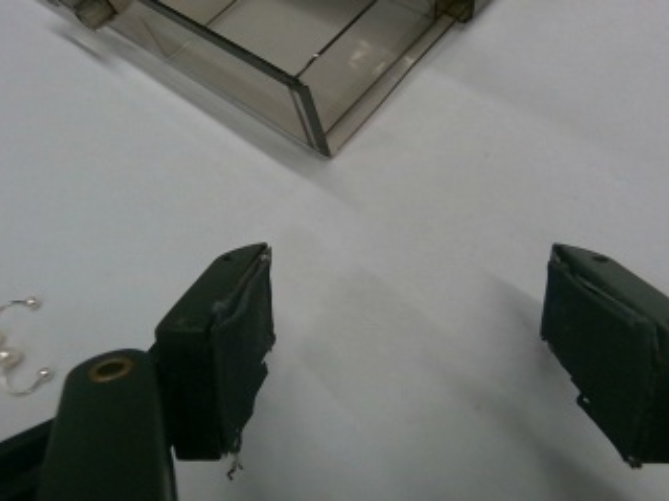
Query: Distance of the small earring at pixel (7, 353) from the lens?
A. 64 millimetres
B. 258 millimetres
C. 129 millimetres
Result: C
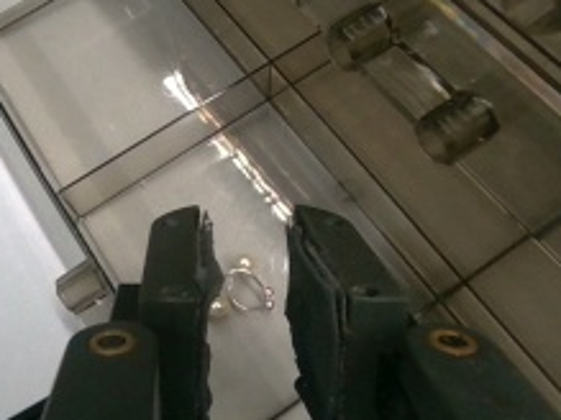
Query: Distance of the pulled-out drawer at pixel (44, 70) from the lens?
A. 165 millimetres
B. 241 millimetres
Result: A
